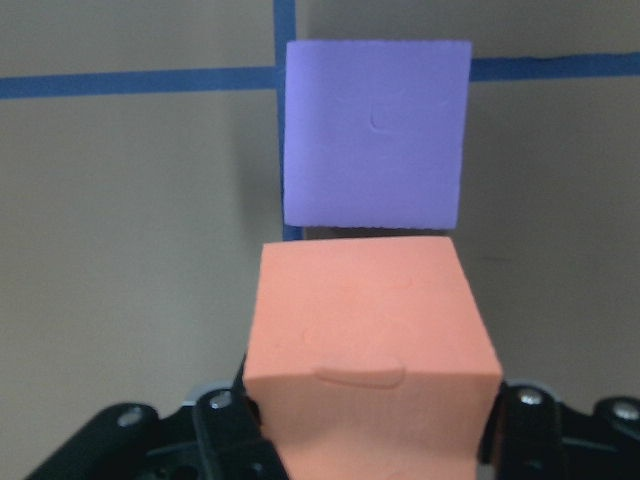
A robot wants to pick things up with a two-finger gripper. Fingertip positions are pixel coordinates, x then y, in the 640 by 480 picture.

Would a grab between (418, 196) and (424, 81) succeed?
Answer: No

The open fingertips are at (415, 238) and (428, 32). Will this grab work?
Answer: Yes

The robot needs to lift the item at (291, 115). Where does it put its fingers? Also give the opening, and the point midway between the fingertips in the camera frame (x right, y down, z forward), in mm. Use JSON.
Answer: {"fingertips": [[265, 138], [477, 140]], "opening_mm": 82, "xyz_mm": [16, -38, 182]}

